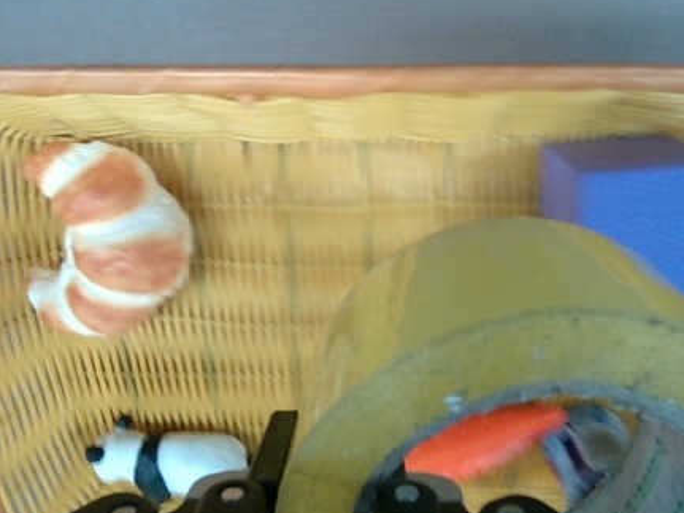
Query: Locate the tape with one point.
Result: column 573, row 391
